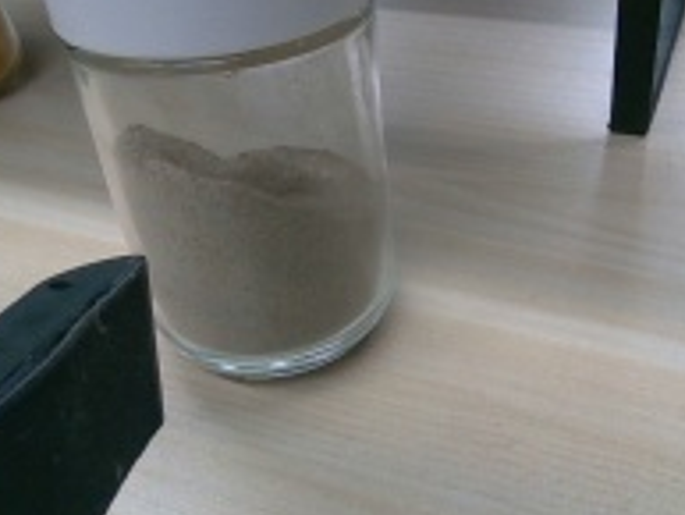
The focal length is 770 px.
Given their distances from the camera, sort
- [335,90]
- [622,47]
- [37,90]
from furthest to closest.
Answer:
[37,90]
[622,47]
[335,90]

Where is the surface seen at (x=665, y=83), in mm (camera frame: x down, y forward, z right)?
(-86, 367, 161)

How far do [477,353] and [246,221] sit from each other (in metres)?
0.08

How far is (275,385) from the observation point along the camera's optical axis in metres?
0.23

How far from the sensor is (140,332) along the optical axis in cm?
9.4

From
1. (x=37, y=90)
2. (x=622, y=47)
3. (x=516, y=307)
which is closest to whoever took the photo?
(x=516, y=307)

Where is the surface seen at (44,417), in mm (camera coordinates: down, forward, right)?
(15, 74, -27)

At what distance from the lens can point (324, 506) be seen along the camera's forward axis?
0.19 meters

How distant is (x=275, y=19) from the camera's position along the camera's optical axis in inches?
6.53

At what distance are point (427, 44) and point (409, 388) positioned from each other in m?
0.26

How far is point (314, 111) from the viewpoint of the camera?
184 mm

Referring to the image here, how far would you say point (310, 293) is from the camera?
0.691ft

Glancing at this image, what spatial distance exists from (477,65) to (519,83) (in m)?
0.03

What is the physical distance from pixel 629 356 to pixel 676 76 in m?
0.21

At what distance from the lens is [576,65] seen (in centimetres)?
39.2

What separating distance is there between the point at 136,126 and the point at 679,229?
193 mm

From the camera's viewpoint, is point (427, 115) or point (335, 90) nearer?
point (335, 90)

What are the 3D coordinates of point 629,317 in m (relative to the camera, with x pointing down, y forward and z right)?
(0.019, 0.236, 0.091)

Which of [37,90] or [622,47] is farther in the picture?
[37,90]

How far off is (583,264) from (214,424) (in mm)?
133

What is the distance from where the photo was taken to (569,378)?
8.62 inches

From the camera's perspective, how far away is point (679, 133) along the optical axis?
1.071 feet

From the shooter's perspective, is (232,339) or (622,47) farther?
(622,47)
